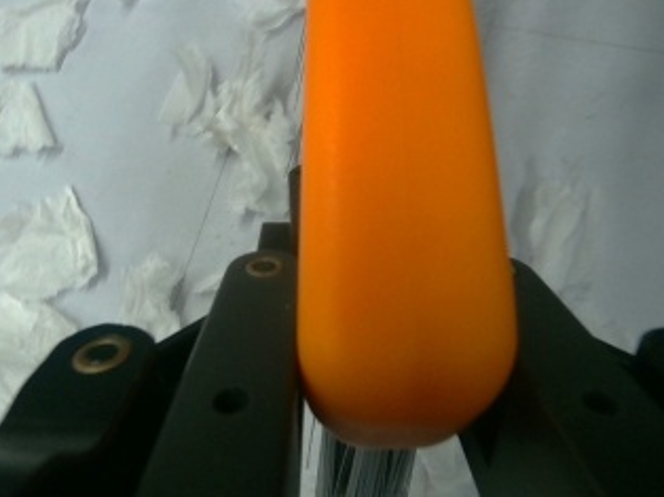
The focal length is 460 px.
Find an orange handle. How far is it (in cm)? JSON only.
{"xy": [409, 318], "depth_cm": 6.0}
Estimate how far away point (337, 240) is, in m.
0.063
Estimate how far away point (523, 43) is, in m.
0.185
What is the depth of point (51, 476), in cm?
4.4
